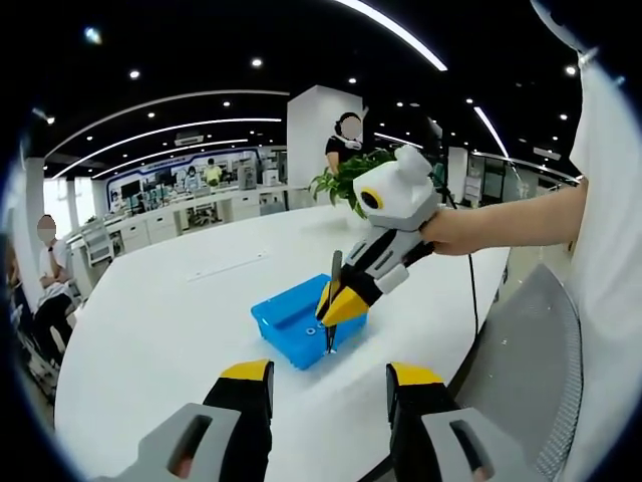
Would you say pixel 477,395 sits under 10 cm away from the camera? No
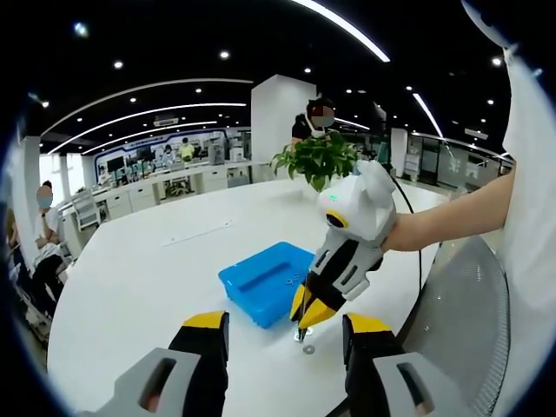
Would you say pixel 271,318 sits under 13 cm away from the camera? No
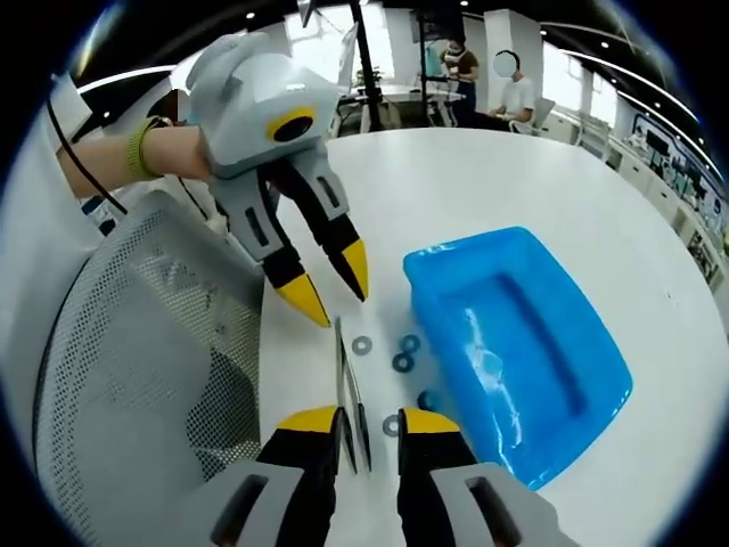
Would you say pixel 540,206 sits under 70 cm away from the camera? Yes
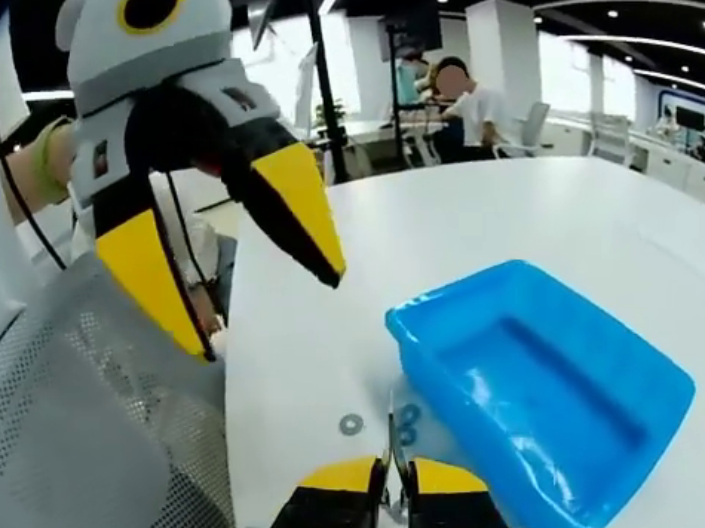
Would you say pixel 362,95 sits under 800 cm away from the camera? Yes
